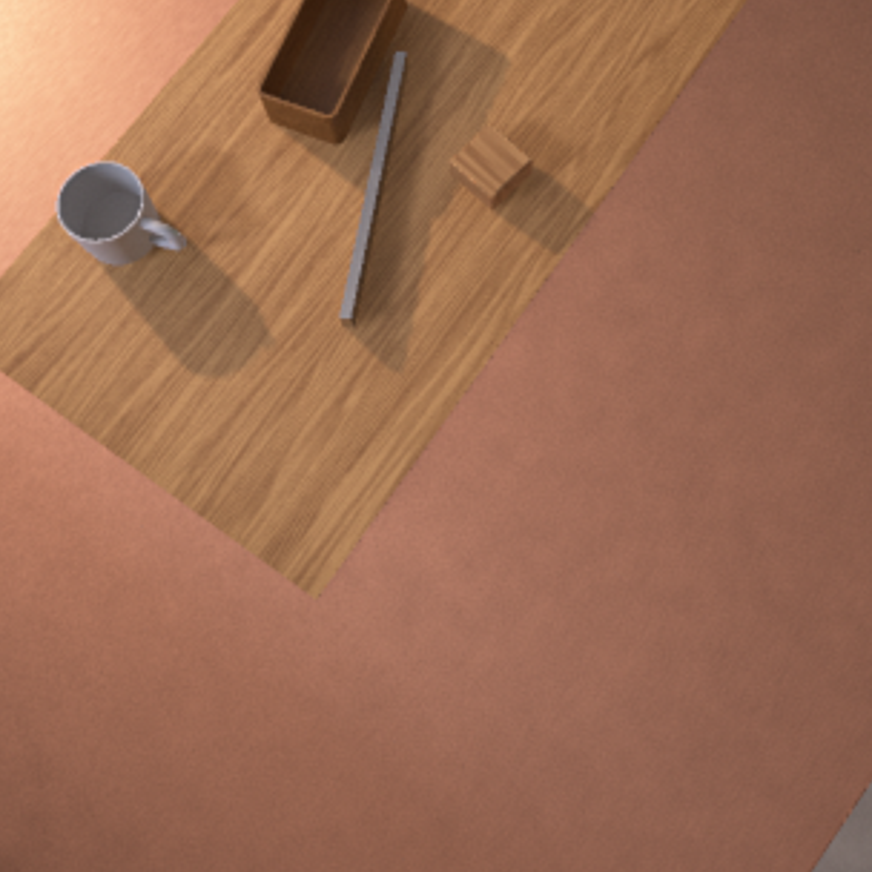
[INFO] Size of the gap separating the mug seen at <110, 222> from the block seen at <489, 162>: 22.4 centimeters
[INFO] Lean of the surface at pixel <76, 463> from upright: 90 degrees
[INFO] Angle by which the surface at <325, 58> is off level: 0 degrees
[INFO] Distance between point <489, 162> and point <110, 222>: 32.1 centimeters
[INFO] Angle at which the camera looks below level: 76 degrees
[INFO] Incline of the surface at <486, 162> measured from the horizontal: 0 degrees
